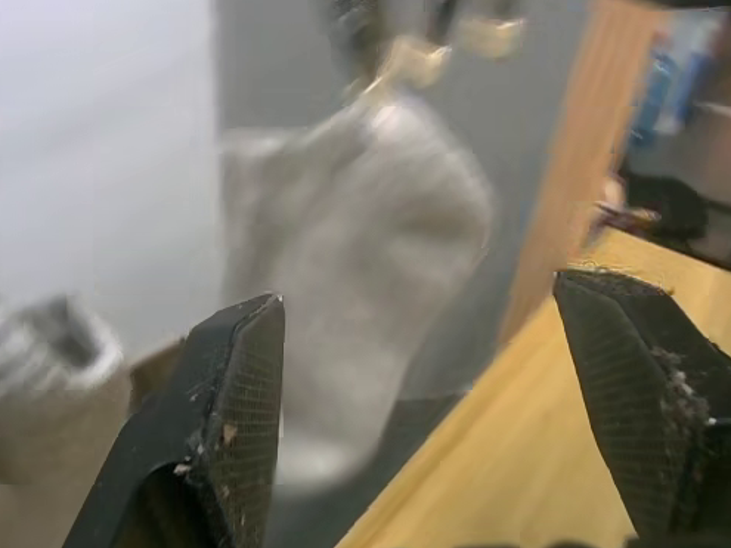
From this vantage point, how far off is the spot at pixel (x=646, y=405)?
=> The depth is 71 mm.
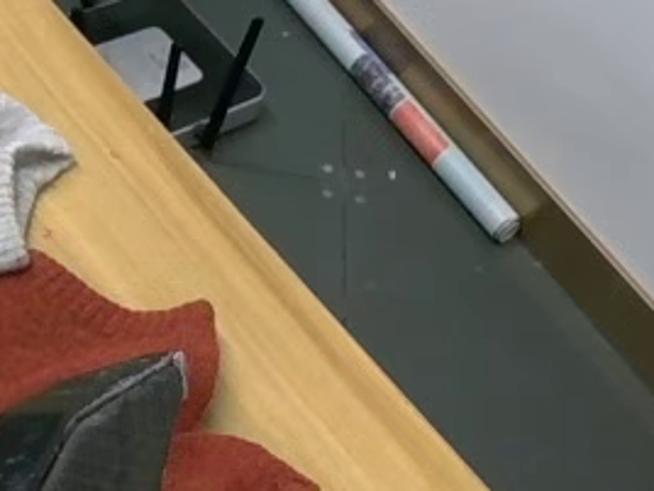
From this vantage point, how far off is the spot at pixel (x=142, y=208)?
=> The depth is 357 mm.
